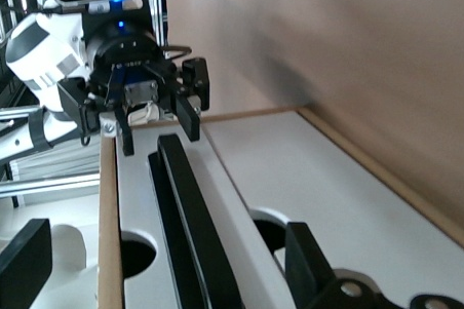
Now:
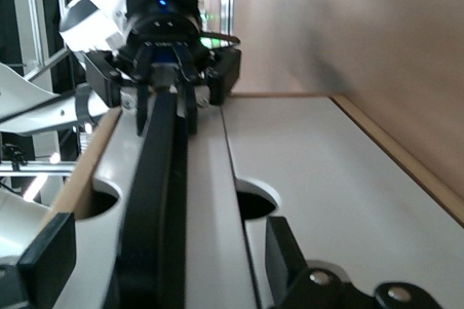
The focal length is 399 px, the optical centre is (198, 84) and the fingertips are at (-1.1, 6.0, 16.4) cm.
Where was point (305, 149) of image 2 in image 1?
[298, 168]
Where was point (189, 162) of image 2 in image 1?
[203, 196]
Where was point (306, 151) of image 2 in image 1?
[299, 170]
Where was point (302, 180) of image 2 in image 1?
[305, 200]
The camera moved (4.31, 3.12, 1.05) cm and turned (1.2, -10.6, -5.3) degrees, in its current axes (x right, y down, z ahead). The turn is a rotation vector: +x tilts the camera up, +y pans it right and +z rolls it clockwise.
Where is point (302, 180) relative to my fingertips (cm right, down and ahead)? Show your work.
Same point in image 1: (305, 200)
Lens distortion: small
Corrected for the turn = (305, 200) rotated by (-1.2, 10.6, 5.3) degrees = (377, 231)
Parallax in x = 377 - 302 = 75 px
Pixels from centre = 377 - 198 = 179 px
Depth = (focal length * move right - pixels from centre * move ahead) / parallax = (399 * 4.31 - 179 * 1.05) / 75 = (1719.69 - 187.95) / 75 = 1531.74 / 75 = 20.4 cm
Right of the camera = (x - centre x) * depth / focal length = (302 - 198) * 20.4 / 399 = 5.3 cm
Down from the camera = (y - centre y) * depth / focal length = (180 - 84) * 20.4 / 399 = 4.9 cm
From the fingertips = (right, down, depth) - fingertips = (5.3, 4.9, 20.4) - (-1.1, 6.0, 16.4) = (6.4, -1.1, 4.0) cm
Would the fingertips close on that exact spot? no
